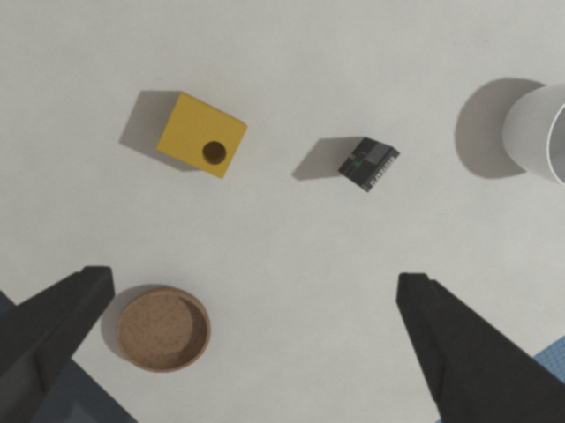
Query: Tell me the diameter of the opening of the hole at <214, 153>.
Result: 21 millimetres
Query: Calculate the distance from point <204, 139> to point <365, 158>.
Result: 154 millimetres
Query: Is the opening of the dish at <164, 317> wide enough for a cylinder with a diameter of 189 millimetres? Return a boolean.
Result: False
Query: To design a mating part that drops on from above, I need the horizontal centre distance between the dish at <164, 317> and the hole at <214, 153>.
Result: 198 millimetres
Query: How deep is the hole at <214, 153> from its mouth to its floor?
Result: 30 millimetres
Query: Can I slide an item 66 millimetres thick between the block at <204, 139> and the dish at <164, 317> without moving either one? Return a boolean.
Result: True
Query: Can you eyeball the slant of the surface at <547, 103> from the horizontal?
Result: 88 deg
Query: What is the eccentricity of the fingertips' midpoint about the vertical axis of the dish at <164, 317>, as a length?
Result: 210 millimetres
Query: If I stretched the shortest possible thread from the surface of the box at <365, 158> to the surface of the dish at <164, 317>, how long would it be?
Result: 197 millimetres
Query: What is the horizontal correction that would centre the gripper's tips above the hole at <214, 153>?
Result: 13 millimetres
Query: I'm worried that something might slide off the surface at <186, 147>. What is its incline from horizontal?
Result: 0 deg
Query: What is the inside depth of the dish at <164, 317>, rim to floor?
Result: 21 millimetres
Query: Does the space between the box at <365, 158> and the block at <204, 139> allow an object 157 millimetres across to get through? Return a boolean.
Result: False
